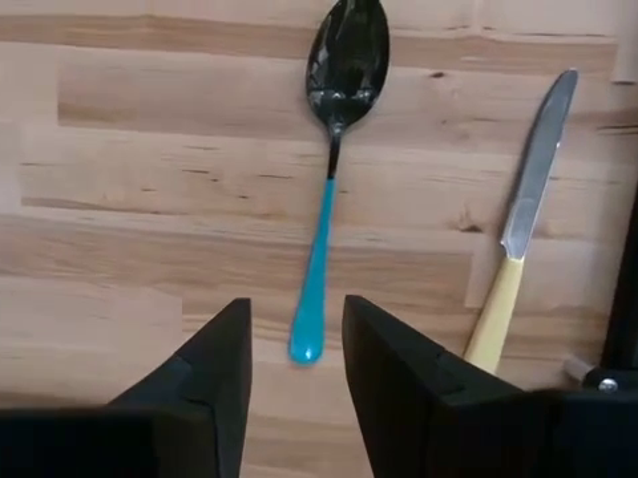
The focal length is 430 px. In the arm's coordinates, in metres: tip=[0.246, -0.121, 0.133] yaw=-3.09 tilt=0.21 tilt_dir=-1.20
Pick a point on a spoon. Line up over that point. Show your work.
Spoon: pixel (350, 51)
Going straight down, the gripper lands at: (292, 234)
Offset right in the image ≈ 0.028 m
Offset up in the image ≈ 0.097 m
Image right, in the arm's axes = (cos(yaw), sin(yaw)) = (cos(-3.09), sin(-3.09)) = (-0.999, -0.052)
Image up, in the arm's axes = (-sin(yaw), cos(yaw)) = (0.052, -0.999)
Move = offset right × image right + offset up × image up = 0.028 × (-0.999, -0.052) + 0.097 × (0.052, -0.999) = (-0.023, -0.098) m
Target = tip + move = (0.246, -0.121) + (-0.023, -0.098) = (0.223, -0.219) m
Length of the move = √((-0.023)² + (-0.098)²) = 0.101 m
Lined up already (within 0.02 m)? 0.101 ≥ 0.02, so no
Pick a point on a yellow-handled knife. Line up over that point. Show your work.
Yellow-handled knife: pixel (483, 351)
Going straight down, the gripper lands at: (292, 234)
Offset right in the image ≈ 0.115 m
Offset up in the image ≈ -0.069 m
Image right, in the arm's axes = (cos(yaw), sin(yaw)) = (cos(-3.09), sin(-3.09)) = (-0.999, -0.052)
Image up, in the arm's axes = (-sin(yaw), cos(yaw)) = (0.052, -0.999)
Move = offset right × image right + offset up × image up = 0.115 × (-0.999, -0.052) + (-0.069) × (0.052, -0.999) = (-0.118, 0.063) m
Target = tip + move = (0.246, -0.121) + (-0.118, 0.063) = (0.128, -0.058) m
Length of the move = √((-0.118)² + 0.063²) = 0.134 m
Lined up already (within 0.02 m)? 0.134 ≥ 0.02, so no
